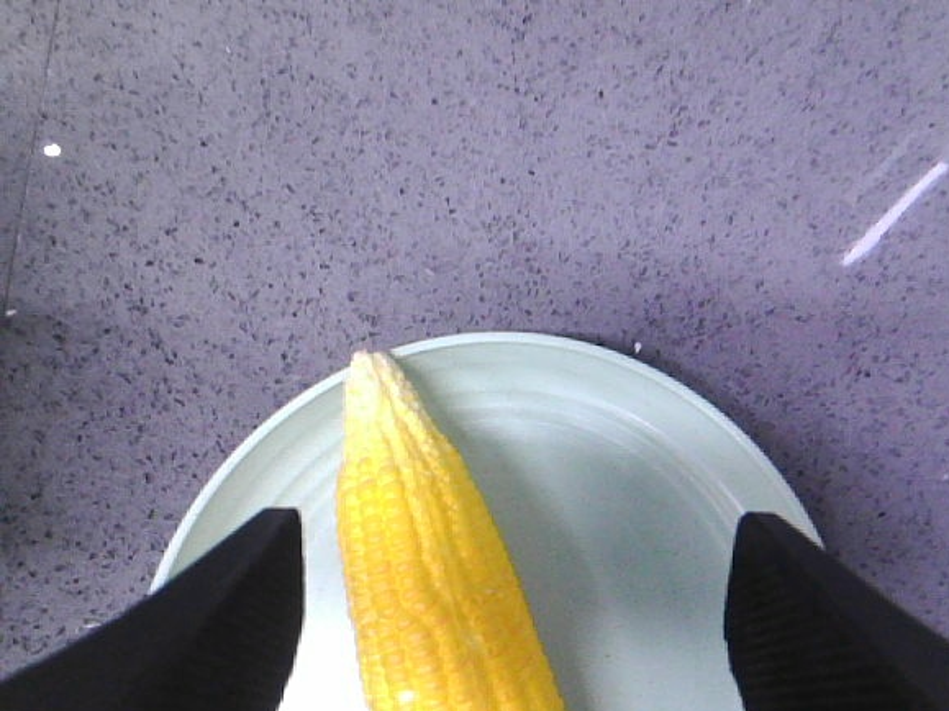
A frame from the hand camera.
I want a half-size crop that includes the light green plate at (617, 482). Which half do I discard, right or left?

left

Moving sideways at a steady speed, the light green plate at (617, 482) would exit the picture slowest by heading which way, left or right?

left

